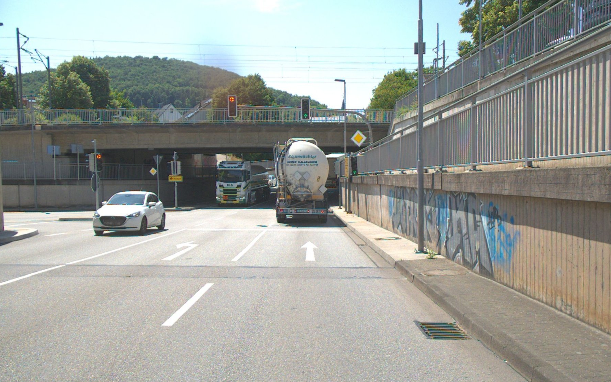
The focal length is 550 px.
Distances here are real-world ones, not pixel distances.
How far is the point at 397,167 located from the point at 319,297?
1042 centimetres

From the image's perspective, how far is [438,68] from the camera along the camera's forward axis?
26672 mm

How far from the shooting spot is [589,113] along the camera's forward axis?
583 centimetres

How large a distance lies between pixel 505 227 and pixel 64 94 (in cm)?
7546

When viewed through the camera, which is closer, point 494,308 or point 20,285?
point 494,308

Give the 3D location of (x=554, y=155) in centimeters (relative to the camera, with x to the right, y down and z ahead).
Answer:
(305, -42, 671)

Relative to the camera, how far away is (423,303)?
770 cm

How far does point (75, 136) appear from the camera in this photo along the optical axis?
45.6m

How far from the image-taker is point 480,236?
30.7ft

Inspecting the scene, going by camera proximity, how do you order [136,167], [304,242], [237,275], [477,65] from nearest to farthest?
[237,275]
[304,242]
[477,65]
[136,167]

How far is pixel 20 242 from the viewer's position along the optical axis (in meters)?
16.4

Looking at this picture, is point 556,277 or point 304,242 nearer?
point 556,277

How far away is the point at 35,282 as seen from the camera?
9482 millimetres

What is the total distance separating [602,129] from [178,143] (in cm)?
4376

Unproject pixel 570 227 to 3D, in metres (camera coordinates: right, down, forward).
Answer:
(2.97, 0.39, 6.13)

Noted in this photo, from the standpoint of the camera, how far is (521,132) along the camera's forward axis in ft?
25.3

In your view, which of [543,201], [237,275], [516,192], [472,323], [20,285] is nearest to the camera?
[472,323]

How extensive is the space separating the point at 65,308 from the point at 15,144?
42.3 meters

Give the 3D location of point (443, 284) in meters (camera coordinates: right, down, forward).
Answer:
(2.07, 1.34, 8.26)

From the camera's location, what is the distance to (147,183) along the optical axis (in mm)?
48503

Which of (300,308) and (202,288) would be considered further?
(202,288)

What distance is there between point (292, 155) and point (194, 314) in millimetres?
18149

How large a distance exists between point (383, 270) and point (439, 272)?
1.71 metres
